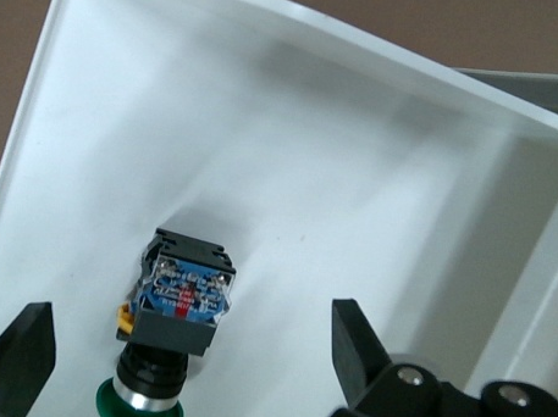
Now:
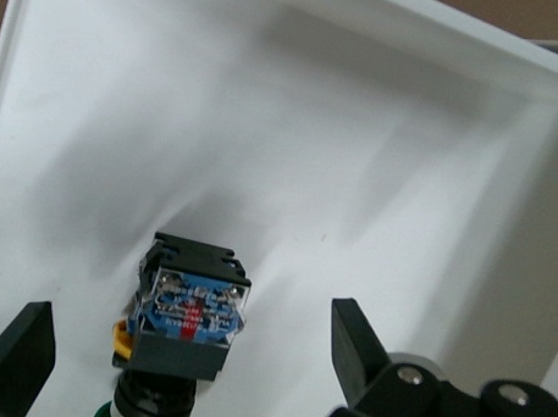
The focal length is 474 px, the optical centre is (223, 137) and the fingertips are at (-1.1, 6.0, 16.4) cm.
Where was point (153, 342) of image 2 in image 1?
[151, 318]
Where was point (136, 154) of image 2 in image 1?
[143, 161]
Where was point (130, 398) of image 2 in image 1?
[130, 368]
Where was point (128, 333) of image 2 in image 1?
[131, 313]
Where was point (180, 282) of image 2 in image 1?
[175, 267]
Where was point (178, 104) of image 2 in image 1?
[182, 120]
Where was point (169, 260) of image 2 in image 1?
[166, 249]
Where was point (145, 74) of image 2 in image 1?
[155, 94]
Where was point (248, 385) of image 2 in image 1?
[234, 362]
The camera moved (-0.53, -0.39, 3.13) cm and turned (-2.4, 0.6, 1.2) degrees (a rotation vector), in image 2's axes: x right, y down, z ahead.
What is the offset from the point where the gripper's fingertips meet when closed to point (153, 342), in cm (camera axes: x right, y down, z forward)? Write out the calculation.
Match in image 1: (151, 318)
Lens distortion: small
With the camera's turn undone = (151, 318) rotated by (2.4, -0.6, -1.2) degrees = (151, 297)
Disparity in y = 297 - 342 = -45 px
Pixels from centre = 297 - 137 = 160 px
Depth = (focal length * move down - pixels from centre * move ahead) / disparity = (474 * (-0.39) - 160 * 3.13) / (-45) = (-184.86 - 500.8) / (-45) = -685.66 / (-45) = 15.2 cm
Right of the camera = (x - centre x) * depth / focal length = (153 - 223) * 15.2 / 474 = -2.2 cm
Down from the camera = (y - centre y) * depth / focal length = (342 - 137) * 15.2 / 474 = 6.6 cm
From the fingertips = (right, down, depth) - fingertips = (-2.2, 6.6, 15.2) - (-1.1, 6.0, 16.4) = (-1.1, 0.6, -1.2) cm
Between the fingers? yes
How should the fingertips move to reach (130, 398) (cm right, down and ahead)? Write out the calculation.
Match in image 1: (130, 368)
Lens distortion: small
With the camera's turn undone = (130, 368) rotated by (2.4, -0.6, -1.2) degrees = (131, 346)
Disparity in y = 346 - 398 = -52 px
Pixels from centre = 346 - 137 = 209 px
Depth = (focal length * move down - pixels from centre * move ahead) / disparity = (474 * (-0.39) - 209 * 3.13) / (-52) = (-184.86 - 654.17) / (-52) = -839.03 / (-52) = 16.1 cm
Right of the camera = (x - centre x) * depth / focal length = (130 - 223) * 16.1 / 474 = -3.2 cm
Down from the camera = (y - centre y) * depth / focal length = (398 - 137) * 16.1 / 474 = 8.9 cm
From the fingertips = (right, down, depth) - fingertips = (-3.2, 8.9, 16.1) - (-1.1, 6.0, 16.4) = (-2.1, 2.9, -0.3) cm
Between the fingers? no
